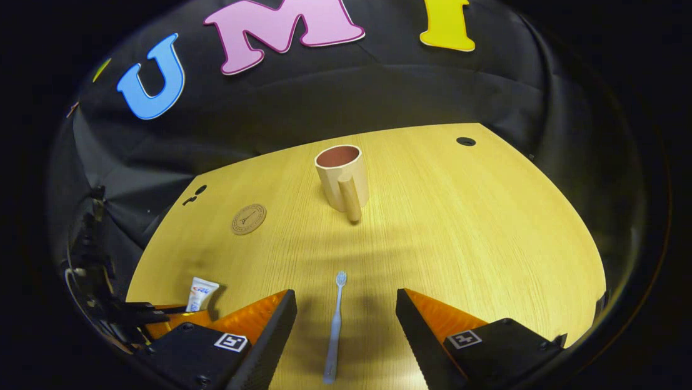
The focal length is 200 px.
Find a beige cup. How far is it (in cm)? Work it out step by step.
Location: (340, 159)
Edges: (324, 190), (365, 176)
Size in the image = sqrt((365 - 324)^2 + (190 - 176)^2) = 43 px
True size: about 7.4 cm
Depth = focal length * true size / size in the image = 200 * 7.4 / 43 = 34.4 cm
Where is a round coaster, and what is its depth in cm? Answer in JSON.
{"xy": [249, 217], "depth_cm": 41.4}
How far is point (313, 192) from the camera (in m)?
0.427
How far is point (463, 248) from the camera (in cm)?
24.8
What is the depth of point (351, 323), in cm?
21.1
